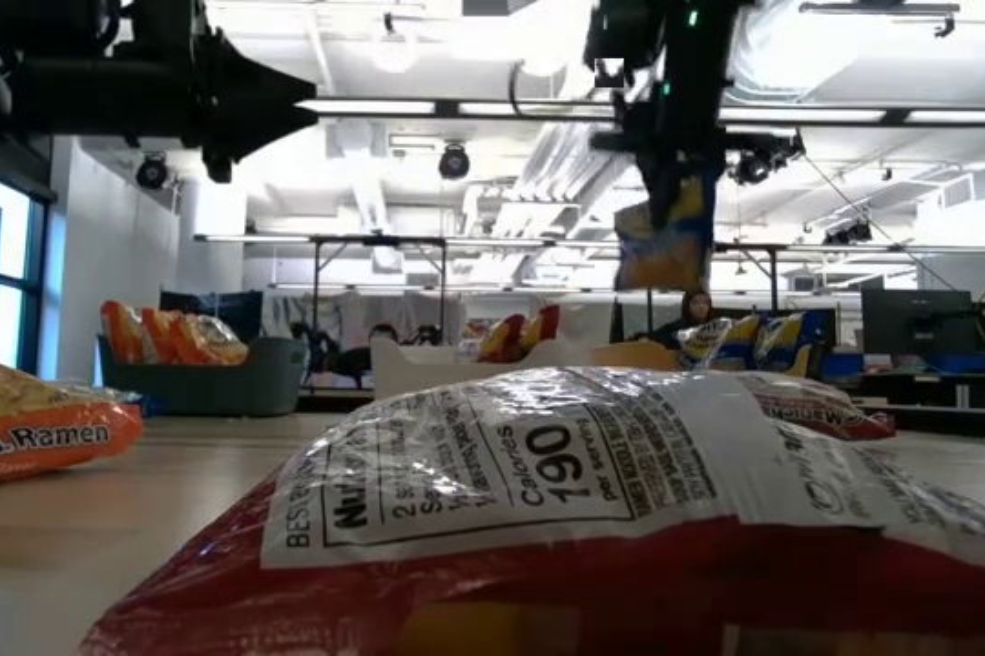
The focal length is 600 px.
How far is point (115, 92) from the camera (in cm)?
42.5
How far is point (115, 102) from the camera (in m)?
0.425
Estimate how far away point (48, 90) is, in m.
0.418
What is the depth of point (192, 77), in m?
0.384
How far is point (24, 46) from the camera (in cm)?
44.5
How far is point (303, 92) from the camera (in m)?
0.452
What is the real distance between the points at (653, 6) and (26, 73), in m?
0.527
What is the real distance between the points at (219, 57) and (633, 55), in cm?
38.8
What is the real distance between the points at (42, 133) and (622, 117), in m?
0.519
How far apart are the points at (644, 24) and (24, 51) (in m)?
0.522
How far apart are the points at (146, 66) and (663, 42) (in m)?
0.466
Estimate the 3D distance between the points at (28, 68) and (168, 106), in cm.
9.5
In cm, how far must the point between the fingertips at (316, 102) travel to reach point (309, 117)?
1.6
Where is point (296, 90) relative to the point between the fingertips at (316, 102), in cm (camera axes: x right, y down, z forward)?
-1.1, 0.0, -2.5
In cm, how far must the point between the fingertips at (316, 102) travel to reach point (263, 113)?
4.7
